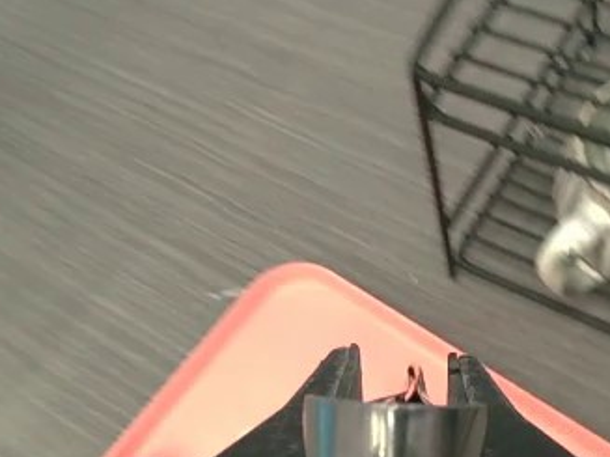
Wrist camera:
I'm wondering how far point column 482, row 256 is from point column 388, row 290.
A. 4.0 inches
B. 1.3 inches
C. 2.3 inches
C
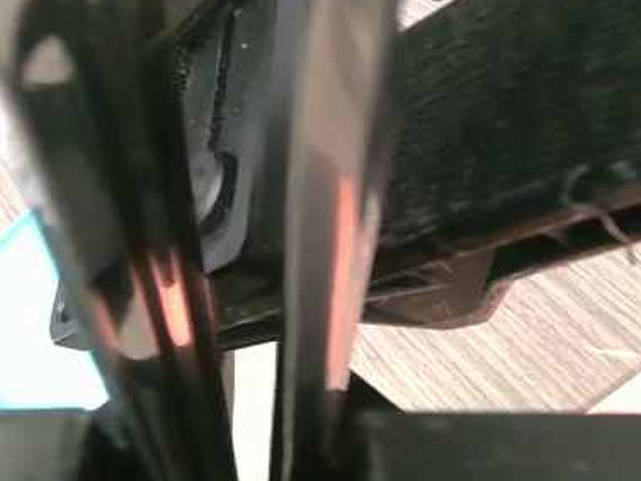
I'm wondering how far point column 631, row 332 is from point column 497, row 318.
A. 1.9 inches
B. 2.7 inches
B
